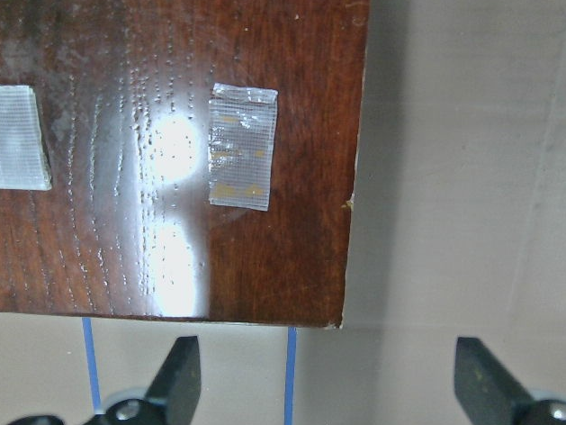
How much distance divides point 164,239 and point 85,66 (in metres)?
0.094

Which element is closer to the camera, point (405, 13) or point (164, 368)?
point (164, 368)

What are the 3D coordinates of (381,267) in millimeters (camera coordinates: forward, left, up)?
(443, -105, -59)

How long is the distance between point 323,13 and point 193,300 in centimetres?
16.2

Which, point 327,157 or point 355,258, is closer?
point 327,157

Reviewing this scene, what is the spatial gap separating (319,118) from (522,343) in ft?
1.358

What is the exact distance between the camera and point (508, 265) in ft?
1.444

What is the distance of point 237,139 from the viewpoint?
0.207 meters

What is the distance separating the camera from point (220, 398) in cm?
49.9

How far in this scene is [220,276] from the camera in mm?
230

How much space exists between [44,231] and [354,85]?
17.9 cm

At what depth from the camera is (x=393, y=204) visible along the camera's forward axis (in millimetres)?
423

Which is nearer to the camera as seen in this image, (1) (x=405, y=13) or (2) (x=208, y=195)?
(2) (x=208, y=195)

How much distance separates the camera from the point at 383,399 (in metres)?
0.494

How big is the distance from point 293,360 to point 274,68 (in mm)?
371

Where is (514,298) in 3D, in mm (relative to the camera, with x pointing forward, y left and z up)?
(453, -252, -94)

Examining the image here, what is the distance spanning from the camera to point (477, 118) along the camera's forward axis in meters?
0.395

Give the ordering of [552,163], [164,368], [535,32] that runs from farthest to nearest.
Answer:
[552,163] > [535,32] > [164,368]

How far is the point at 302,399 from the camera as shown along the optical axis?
1.629 feet

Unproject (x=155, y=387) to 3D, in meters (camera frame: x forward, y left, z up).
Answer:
(0.114, 0.035, -0.048)

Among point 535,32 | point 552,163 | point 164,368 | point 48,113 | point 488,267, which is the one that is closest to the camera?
point 164,368

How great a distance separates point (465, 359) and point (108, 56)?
0.198m

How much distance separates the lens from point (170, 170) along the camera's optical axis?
0.700 feet
